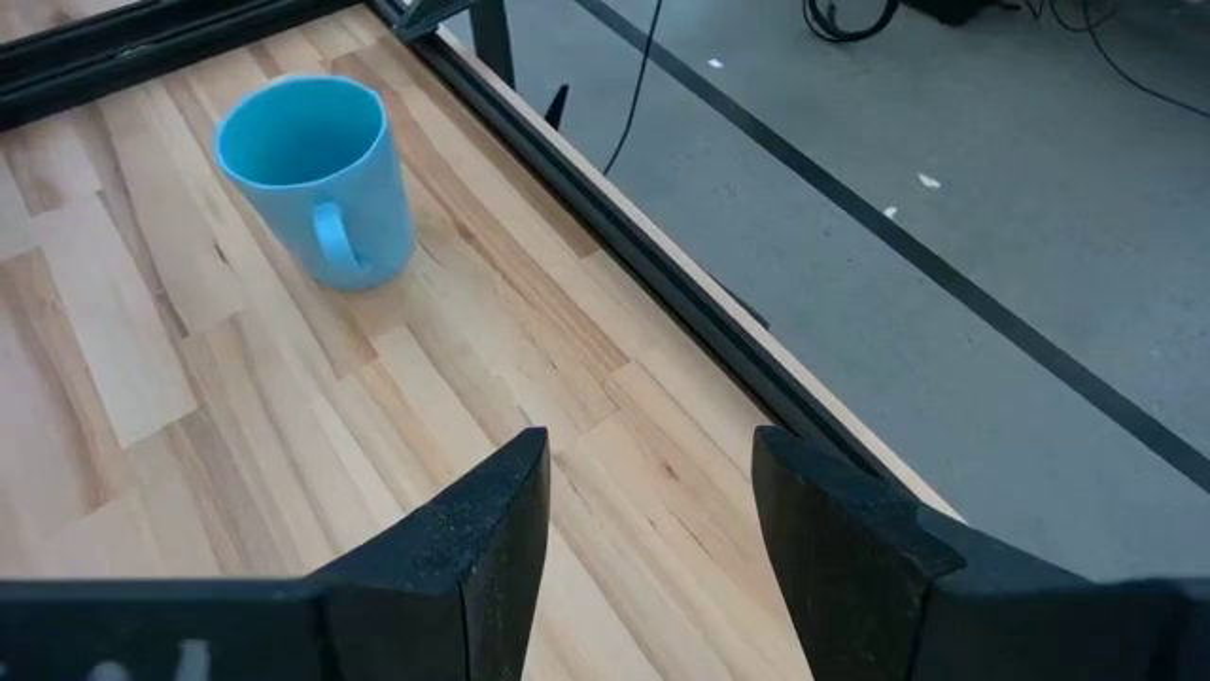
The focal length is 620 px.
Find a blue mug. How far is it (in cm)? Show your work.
Pixel: (305, 150)
Edges: (271, 226), (388, 131)
Size in the image = √((388 − 271)² + (226 − 131)²) = 151 px
Physical size ≈ 8.2 cm
Distance from the camera = focal length × physical size / size in the image = 620 × 8.2 / 151 = 33.7 cm
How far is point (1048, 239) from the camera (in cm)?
158.7
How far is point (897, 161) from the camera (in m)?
1.724
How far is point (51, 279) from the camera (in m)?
0.385
